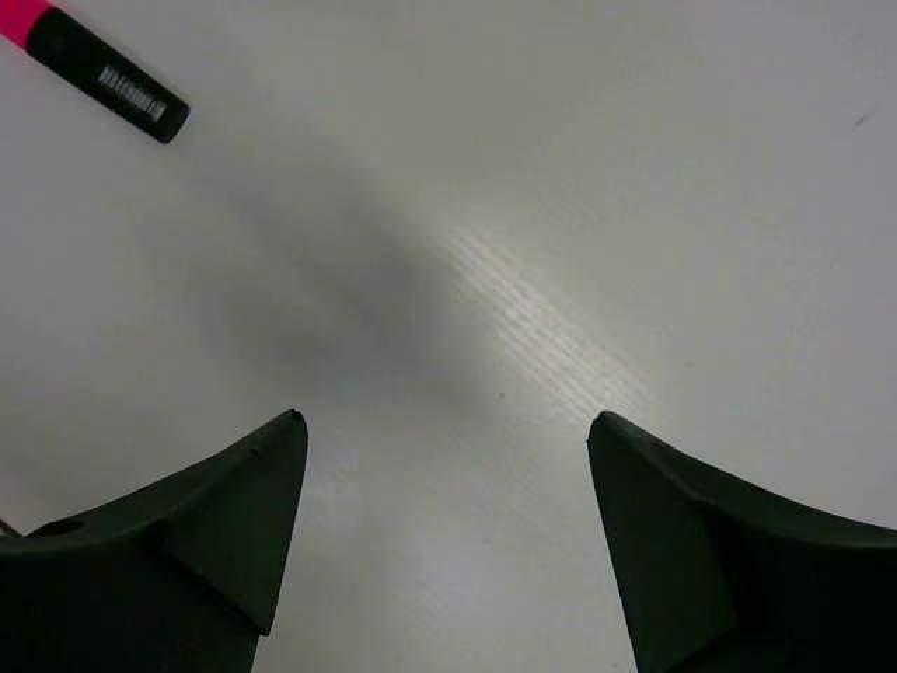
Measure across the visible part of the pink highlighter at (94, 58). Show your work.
Physical size: about 2.5 cm
Edge pixels: (76, 85), (105, 43)
Size in pixels = sqrt((105 - 76)^2 + (85 - 43)^2) = 51 px
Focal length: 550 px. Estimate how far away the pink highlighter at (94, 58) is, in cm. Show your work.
Depth = focal length * physical size / size in pixels = 550 * 2.5 / 51 = 27.0 cm
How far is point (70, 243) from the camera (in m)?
0.285
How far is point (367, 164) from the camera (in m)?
0.287
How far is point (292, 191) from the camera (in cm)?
28.7
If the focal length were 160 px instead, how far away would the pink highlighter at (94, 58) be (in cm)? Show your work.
Depth = focal length * physical size / size in pixels = 160 * 2.5 / 51 = 7.8 cm
